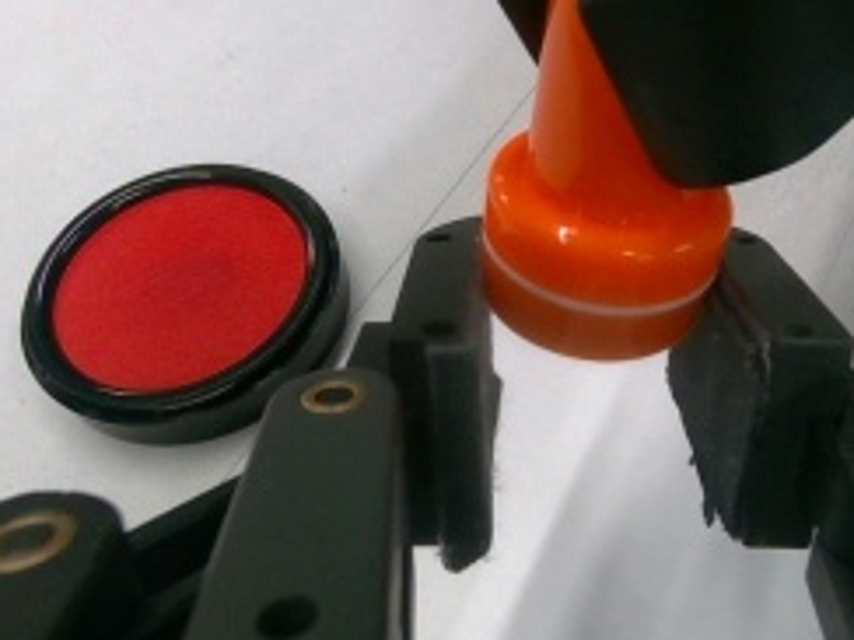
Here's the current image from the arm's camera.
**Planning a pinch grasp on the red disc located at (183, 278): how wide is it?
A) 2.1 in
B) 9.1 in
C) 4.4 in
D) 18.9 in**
A) 2.1 in

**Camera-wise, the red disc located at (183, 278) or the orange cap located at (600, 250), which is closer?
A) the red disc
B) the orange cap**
B) the orange cap

